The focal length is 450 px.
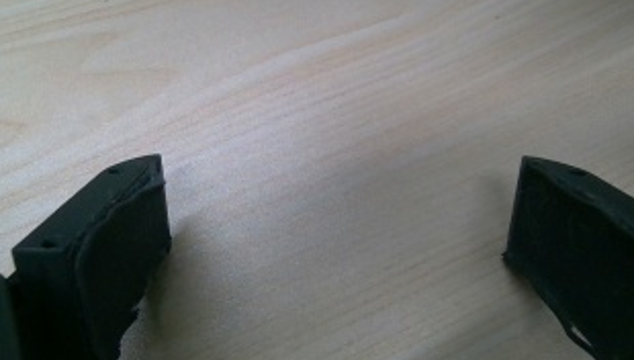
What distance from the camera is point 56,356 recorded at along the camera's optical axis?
6.7cm

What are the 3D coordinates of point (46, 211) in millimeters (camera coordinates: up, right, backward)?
(-8, -72, -115)

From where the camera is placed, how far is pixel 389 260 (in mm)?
116

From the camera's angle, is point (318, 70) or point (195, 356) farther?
point (318, 70)

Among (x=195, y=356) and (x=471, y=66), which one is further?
(x=471, y=66)

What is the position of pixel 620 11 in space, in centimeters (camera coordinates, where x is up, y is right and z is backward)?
(5.9, 10.6, -15.5)

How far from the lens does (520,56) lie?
14.5cm

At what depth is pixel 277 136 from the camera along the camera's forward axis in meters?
0.129

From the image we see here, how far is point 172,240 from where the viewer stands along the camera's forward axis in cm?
11.5

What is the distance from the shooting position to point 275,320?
4.28 inches

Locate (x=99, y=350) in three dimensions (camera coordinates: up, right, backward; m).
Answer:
(-0.026, -0.034, -0.068)

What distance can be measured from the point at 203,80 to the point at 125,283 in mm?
77

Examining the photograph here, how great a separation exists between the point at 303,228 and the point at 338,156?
2.3cm

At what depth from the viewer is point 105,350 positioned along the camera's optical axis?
0.070 m

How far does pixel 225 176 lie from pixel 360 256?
43mm

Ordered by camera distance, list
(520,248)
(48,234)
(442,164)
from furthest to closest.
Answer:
(442,164) > (520,248) > (48,234)

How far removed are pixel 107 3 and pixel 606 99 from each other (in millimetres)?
165

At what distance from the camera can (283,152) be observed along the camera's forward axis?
0.127 m

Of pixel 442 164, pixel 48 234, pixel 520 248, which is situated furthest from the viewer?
pixel 442 164

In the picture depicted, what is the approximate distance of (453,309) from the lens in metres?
0.113

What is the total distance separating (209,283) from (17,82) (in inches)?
3.45

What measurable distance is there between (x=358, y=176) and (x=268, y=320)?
45 mm

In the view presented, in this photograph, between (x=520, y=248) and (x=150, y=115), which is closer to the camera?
(x=520, y=248)
